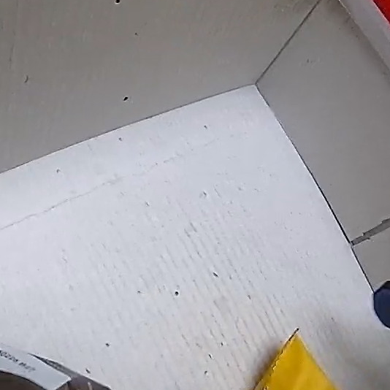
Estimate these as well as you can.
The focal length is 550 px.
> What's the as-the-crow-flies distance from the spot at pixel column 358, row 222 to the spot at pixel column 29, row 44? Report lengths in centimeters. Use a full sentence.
distance from the spot at pixel column 358, row 222 to the spot at pixel column 29, row 44 is roughly 18.4 centimeters
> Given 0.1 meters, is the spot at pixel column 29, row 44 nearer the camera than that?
No
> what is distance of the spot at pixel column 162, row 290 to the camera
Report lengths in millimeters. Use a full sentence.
The spot at pixel column 162, row 290 is at a depth of 232 millimeters.
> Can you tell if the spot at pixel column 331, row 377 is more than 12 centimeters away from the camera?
Yes
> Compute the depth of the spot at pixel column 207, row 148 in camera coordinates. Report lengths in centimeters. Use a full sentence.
The range from the camera to the spot at pixel column 207, row 148 is 27.1 centimeters.
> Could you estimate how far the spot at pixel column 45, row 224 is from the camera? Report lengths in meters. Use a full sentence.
The estimated depth of the spot at pixel column 45, row 224 from the camera is 0.222 meters.
